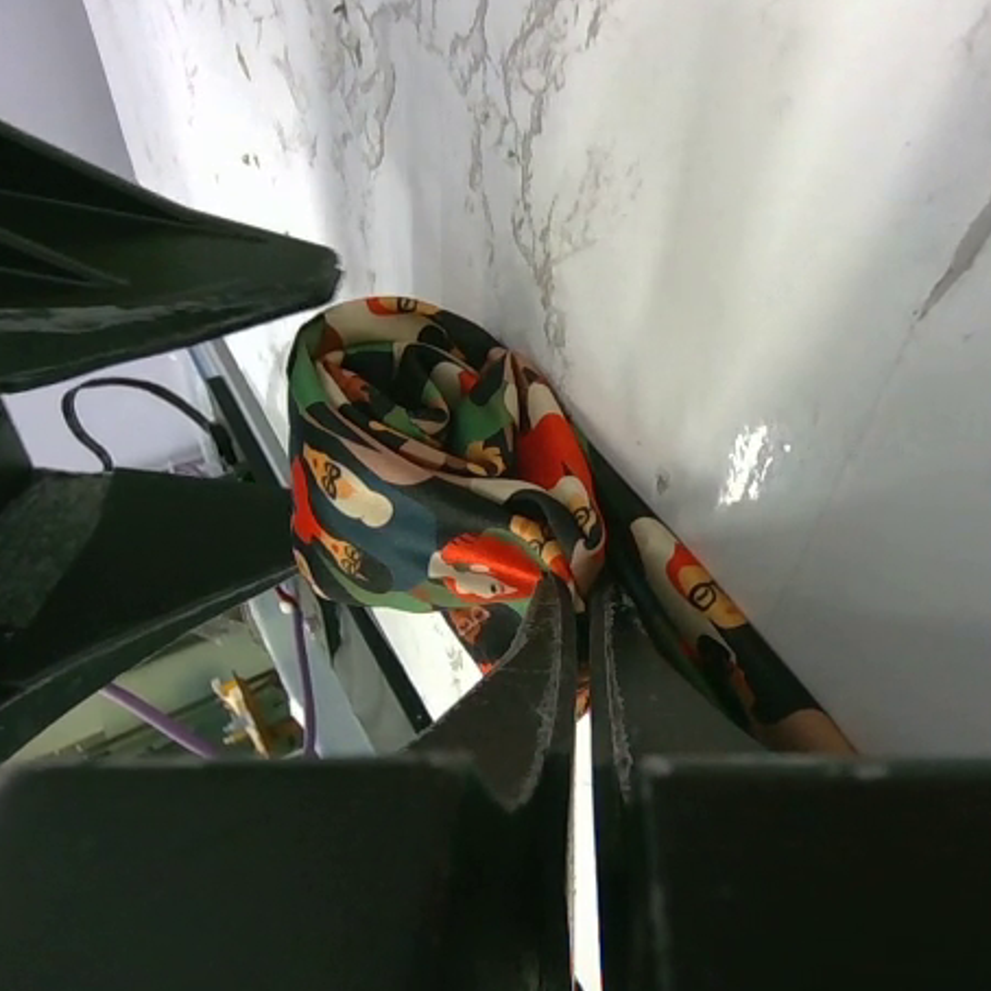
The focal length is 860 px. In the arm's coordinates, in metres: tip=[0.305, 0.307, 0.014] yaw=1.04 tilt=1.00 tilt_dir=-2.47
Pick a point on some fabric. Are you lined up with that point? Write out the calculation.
Fabric: pixel (446, 485)
Spot straight below the gripper: (629, 582)
Offset right in the image ≈ -0.016 m
Offset up in the image ≈ 0.022 m
Image right, in the arm's axes = (cos(yaw), sin(yaw)) = (cos(1.04), sin(1.04)) = (0.506, 0.862)
Image up, in the arm's axes = (-sin(yaw), cos(yaw)) = (-0.862, 0.506)
Move = offset right × image right + offset up × image up = -0.016 × (0.506, 0.862) + 0.022 × (-0.862, 0.506) = (-0.027, -0.003) m
Target = tip + move = (0.305, 0.307) + (-0.027, -0.003) = (0.278, 0.304) m
Distance to move = √((-0.027)² + (-0.003)²) = 0.027 m
Lined up (within 0.02 m)? 0.027 ≥ 0.02, so no
